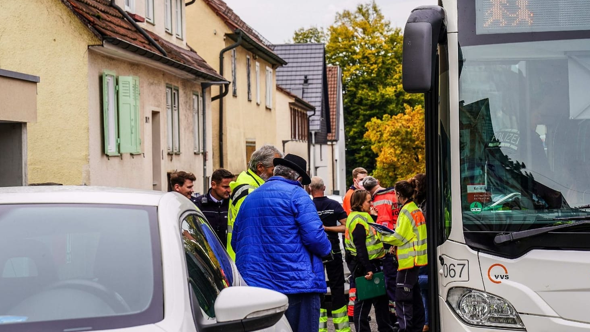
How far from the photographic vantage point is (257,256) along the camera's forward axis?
6249 mm

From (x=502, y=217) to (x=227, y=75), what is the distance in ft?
83.6

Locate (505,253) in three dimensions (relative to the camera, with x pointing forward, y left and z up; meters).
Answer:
(5.47, -1.27, -0.53)

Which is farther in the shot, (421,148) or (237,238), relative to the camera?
(421,148)

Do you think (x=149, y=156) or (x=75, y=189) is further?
(x=149, y=156)

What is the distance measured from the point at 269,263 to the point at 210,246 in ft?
6.44

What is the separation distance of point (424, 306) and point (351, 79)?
55368 millimetres

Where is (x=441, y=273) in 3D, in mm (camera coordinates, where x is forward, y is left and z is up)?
(5770, -926, -677)

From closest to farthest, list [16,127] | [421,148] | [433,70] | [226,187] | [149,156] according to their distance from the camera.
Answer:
[433,70], [226,187], [16,127], [149,156], [421,148]

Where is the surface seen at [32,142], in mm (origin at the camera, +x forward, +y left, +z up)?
(15797, 4504, 402)

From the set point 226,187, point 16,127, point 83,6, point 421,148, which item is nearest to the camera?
point 226,187

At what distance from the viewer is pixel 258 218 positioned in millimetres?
6280

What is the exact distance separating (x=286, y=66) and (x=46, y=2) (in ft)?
128

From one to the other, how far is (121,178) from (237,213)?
452 inches

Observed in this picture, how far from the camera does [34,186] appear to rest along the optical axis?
424 cm

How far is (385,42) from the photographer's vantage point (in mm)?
63671

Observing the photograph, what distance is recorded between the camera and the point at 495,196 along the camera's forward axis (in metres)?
5.60

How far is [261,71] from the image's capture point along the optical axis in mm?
36292

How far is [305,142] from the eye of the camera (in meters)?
51.3

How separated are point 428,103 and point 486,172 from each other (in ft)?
2.43

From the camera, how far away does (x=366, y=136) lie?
2128 inches

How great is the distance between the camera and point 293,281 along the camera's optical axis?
618 cm

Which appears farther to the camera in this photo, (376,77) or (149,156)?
(376,77)
